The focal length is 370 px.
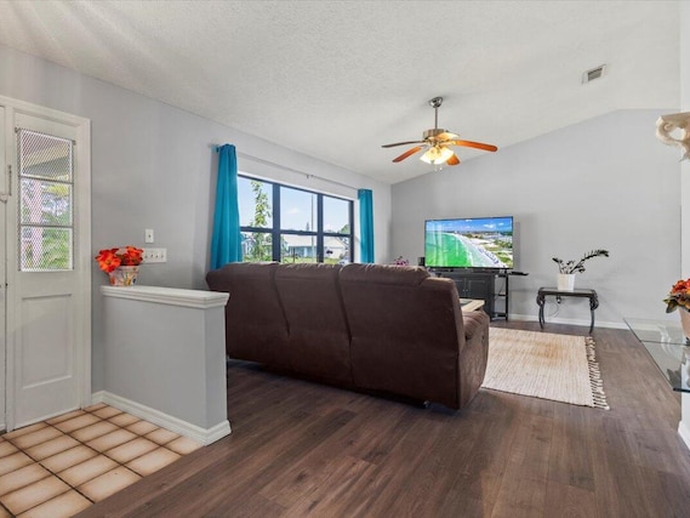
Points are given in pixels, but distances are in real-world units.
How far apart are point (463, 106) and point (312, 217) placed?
8.11 feet

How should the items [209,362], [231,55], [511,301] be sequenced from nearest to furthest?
[209,362]
[231,55]
[511,301]

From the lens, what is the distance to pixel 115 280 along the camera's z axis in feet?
8.87

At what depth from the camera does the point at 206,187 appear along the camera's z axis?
3.59 m

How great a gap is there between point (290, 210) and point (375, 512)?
12.9ft

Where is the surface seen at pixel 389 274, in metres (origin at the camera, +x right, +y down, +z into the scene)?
(0.29, 0.10, 2.33)

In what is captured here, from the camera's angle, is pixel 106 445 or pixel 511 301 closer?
pixel 106 445

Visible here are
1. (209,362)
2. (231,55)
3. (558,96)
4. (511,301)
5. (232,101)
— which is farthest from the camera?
(511,301)

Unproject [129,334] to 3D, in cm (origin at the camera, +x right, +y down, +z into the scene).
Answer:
(-145, 51, 254)

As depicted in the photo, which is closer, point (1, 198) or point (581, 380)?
point (1, 198)

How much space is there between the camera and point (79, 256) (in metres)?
2.63

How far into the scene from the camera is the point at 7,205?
2323 mm

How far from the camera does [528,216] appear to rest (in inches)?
224

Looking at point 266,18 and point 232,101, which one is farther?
point 232,101

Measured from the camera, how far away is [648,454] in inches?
74.9

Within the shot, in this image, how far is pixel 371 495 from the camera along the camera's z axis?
1.62m

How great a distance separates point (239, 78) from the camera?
9.76ft

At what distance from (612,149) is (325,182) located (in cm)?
405

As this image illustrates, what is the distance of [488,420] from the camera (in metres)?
2.33

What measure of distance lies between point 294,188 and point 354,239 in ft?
5.34

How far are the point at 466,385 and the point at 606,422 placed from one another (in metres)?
0.90

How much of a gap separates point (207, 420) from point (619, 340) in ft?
15.2

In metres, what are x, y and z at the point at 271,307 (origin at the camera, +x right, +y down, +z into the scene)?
(-0.58, 0.38, 2.95)
